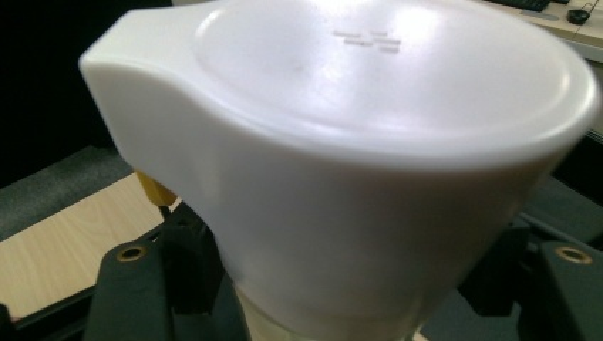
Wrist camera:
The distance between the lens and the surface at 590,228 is 76.0 cm.
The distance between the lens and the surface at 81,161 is 137.0 cm.
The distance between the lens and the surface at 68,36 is 105.9 cm.
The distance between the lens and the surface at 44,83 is 108.7 cm.
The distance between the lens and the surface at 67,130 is 123.0 cm.
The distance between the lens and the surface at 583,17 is 110.3 cm.
